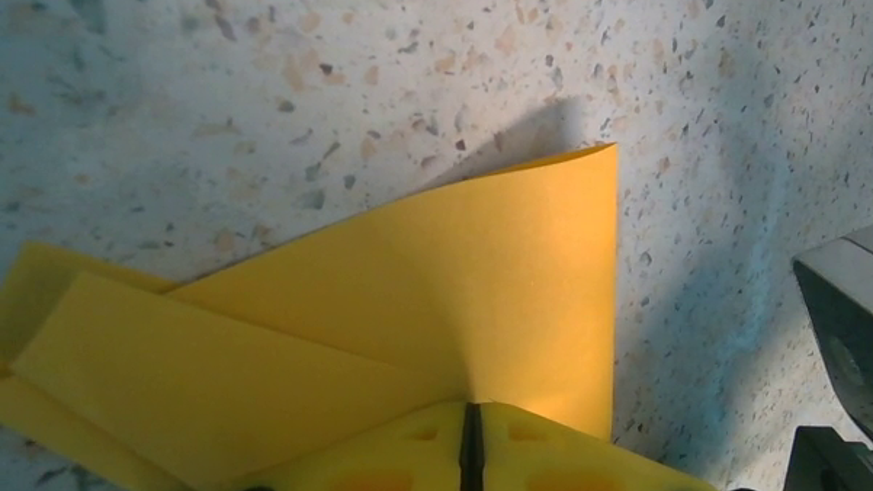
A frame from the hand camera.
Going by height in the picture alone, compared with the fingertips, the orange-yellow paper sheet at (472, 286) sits higher.
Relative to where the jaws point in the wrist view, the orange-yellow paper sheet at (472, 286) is 2.6cm up.
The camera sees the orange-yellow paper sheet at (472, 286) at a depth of 8.5cm.
